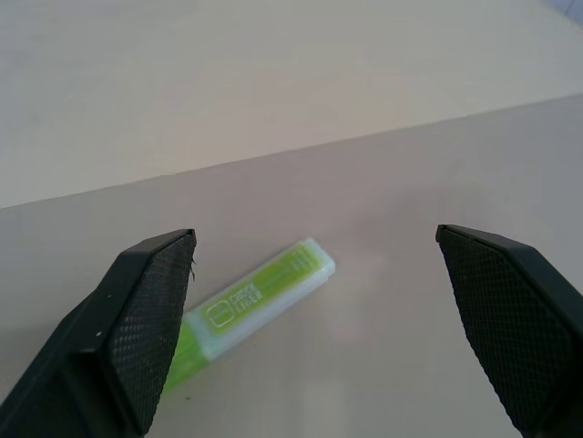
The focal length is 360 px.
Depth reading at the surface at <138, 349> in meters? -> Approximately 0.065 metres.
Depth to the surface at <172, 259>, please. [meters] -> Approximately 0.085 metres.
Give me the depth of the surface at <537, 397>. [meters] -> Approximately 0.063 metres.
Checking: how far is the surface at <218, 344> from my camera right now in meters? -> Approximately 0.167 metres.
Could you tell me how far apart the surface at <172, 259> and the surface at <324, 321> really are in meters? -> Approximately 0.124 metres.
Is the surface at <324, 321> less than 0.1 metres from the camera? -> Nope.
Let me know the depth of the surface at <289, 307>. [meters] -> Approximately 0.197 metres.
